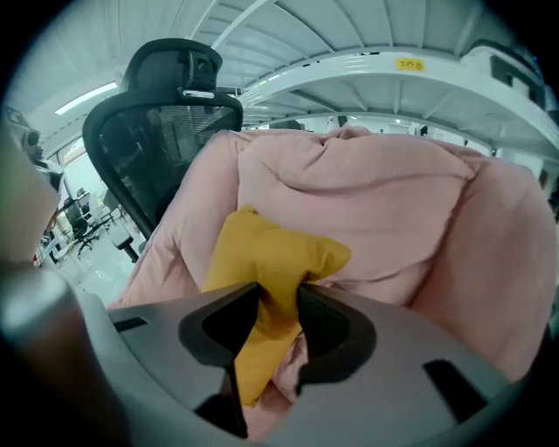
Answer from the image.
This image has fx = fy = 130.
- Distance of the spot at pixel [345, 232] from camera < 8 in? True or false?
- True.
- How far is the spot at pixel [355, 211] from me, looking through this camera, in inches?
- Its depth is about 5.2 in.
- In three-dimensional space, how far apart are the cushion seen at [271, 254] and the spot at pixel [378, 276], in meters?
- Somewhere around 0.129 m.
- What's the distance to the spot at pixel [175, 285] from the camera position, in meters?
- Estimated at 0.255 m.
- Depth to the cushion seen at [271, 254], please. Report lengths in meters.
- I'd estimate 0.104 m.
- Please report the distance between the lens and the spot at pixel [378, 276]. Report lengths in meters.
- I'd estimate 0.125 m.
